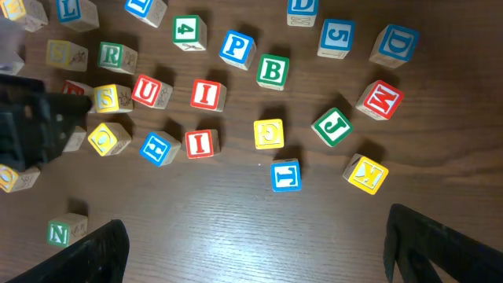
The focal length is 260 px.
<question>For the slowest grab of the green-edged cube seen at (332,126), should the gripper parked at the right or left edge of the picture be used?
A. right
B. left</question>
<answer>B</answer>
<question>As the camera sees it, are both 'the gripper isn't left of the green-edged cube seen at (332,126)' and 'the green-edged cube seen at (332,126) isn't right of the gripper' true?
A. no
B. yes</question>
<answer>A</answer>
